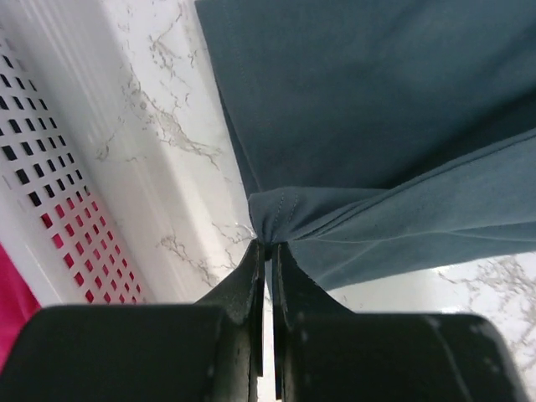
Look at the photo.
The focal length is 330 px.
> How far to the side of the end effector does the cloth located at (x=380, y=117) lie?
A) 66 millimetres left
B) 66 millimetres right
B)
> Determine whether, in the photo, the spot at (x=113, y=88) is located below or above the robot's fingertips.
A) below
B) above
B)
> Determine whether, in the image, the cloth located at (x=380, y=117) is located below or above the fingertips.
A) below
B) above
B)
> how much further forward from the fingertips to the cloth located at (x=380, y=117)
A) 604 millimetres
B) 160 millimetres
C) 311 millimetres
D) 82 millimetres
D)
